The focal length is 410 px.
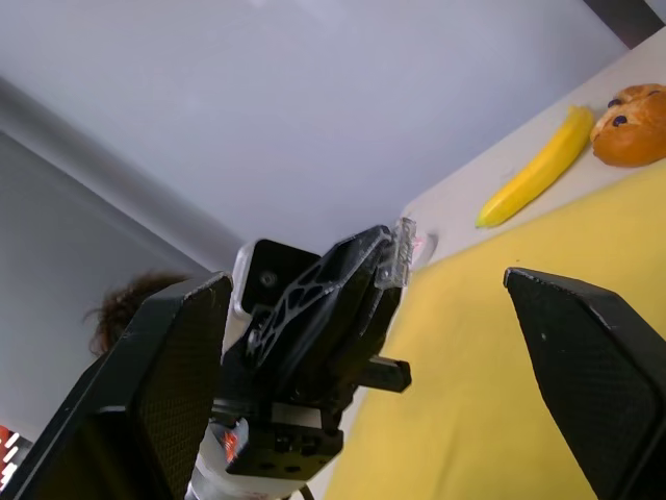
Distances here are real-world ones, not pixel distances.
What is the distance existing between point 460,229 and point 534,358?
54.7 centimetres

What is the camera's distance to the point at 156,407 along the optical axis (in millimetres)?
61

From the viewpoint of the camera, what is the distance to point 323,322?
13.0 centimetres

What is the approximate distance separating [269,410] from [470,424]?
9.50 inches

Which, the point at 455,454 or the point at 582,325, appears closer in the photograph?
the point at 582,325

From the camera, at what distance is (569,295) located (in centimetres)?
7.6

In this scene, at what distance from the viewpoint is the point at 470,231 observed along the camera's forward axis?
0.587m

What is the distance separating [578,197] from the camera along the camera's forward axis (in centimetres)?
39.8

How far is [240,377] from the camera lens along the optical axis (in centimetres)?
15.0

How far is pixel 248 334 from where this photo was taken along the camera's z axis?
0.169m

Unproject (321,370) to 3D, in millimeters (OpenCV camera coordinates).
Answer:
(-4, 42, 141)

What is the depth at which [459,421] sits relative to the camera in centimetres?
33.7

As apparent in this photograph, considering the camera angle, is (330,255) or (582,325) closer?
(582,325)

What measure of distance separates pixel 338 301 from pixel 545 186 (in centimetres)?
45.7

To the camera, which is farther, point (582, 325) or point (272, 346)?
point (272, 346)

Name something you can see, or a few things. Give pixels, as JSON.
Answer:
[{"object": "small pale see-through fuse", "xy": [396, 253]}]

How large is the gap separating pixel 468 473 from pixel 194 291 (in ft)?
0.961

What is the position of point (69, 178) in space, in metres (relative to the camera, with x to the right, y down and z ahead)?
(-0.791, -0.208, 1.227)
